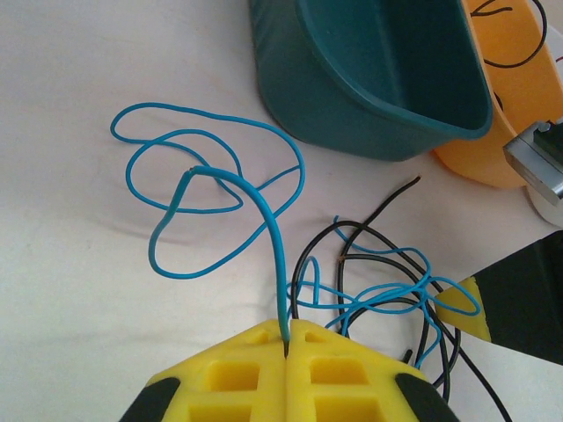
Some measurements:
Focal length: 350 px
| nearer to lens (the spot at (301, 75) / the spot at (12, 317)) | The spot at (12, 317) |
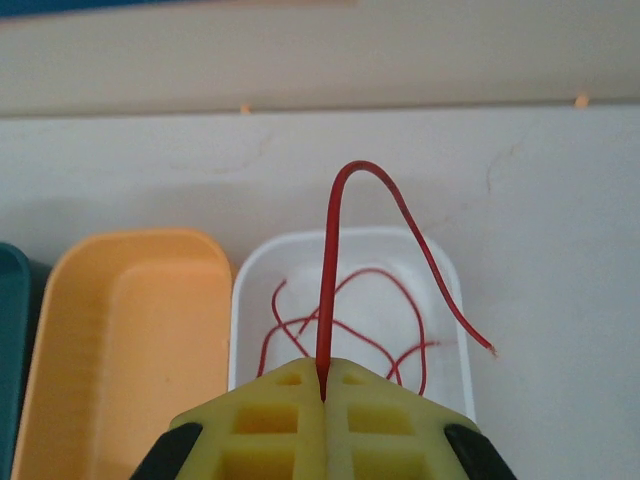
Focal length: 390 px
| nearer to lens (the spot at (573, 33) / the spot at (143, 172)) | The spot at (573, 33) |
